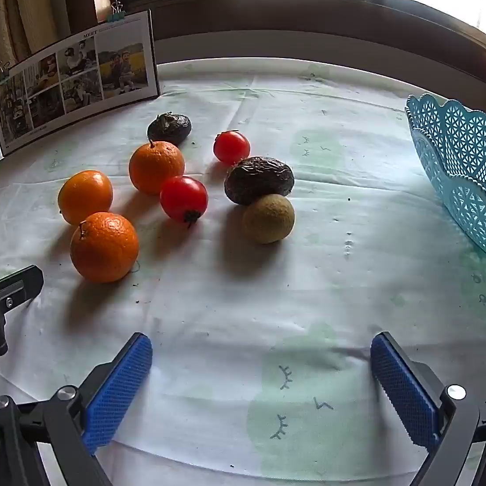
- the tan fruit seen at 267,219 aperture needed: 2.7 cm
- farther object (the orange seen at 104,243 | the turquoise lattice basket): The turquoise lattice basket
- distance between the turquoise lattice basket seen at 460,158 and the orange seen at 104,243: 29.8 cm
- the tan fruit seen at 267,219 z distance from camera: 13.6 cm
